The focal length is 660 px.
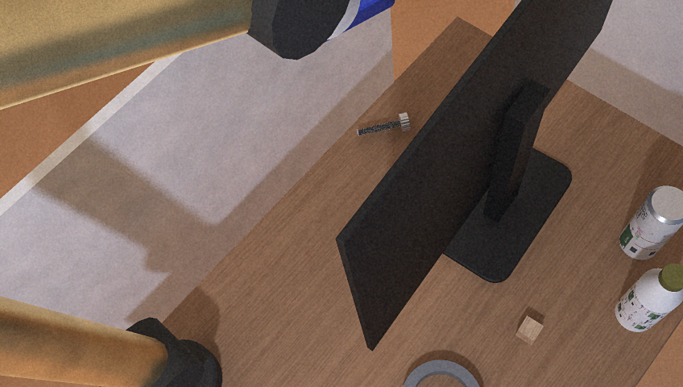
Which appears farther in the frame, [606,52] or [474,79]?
[606,52]

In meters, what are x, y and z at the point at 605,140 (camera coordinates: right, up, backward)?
(0.404, 0.081, -1.009)

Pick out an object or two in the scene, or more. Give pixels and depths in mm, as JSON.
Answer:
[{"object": "cube", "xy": [529, 330], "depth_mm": 872}, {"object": "monitor", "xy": [469, 164], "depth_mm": 712}, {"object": "bolt", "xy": [387, 126], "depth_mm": 1039}, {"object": "bottle", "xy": [651, 298], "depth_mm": 783}]

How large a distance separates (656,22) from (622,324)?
0.569 meters

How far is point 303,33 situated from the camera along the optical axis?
443 mm

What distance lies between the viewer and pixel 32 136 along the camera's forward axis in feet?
7.206

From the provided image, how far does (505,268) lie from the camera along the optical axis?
3.041 feet

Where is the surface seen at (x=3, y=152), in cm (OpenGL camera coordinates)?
(-111.8, 13.5, -218.0)

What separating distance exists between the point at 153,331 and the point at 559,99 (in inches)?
27.64

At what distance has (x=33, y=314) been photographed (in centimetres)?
55.1

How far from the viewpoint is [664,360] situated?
1.687m

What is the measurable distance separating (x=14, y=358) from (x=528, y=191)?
71.2 cm

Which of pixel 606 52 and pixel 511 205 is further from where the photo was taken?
pixel 606 52

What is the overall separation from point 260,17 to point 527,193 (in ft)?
2.152

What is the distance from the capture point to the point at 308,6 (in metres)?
0.430

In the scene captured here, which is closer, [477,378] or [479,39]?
[477,378]

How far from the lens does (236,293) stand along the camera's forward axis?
96.2cm

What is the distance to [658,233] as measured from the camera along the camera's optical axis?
0.834 meters
